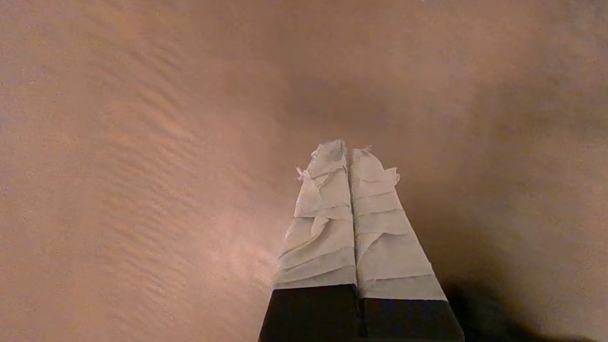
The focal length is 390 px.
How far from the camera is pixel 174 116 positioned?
564mm

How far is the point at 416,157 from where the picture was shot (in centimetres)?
62.2

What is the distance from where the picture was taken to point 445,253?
0.682 m

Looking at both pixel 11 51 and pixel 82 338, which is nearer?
pixel 11 51

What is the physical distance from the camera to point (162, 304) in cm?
65.4

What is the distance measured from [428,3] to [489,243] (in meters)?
0.416

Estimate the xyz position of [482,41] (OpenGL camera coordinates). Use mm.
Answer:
(265, 193, -579)

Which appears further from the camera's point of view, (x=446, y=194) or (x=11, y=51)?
(x=446, y=194)

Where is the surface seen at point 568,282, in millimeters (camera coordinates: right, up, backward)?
(500, -211, -732)

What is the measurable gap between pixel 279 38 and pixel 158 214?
322 millimetres

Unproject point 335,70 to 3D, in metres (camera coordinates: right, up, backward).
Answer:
(0.046, 0.147, -0.568)

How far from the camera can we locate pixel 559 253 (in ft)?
2.328

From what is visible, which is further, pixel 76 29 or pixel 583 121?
pixel 583 121

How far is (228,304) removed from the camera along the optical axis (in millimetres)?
666

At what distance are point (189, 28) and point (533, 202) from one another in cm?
62.1

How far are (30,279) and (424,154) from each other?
65.5cm

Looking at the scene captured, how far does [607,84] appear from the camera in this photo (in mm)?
621

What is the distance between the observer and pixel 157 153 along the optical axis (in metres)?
0.577

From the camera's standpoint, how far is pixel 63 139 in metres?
0.557

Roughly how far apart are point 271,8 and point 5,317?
2.118ft

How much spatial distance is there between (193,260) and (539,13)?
653mm
